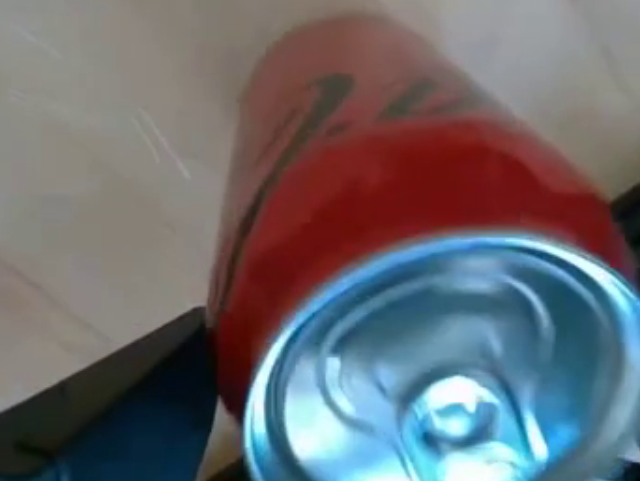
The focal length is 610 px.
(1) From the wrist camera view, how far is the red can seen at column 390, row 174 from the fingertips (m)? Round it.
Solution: 0.04 m
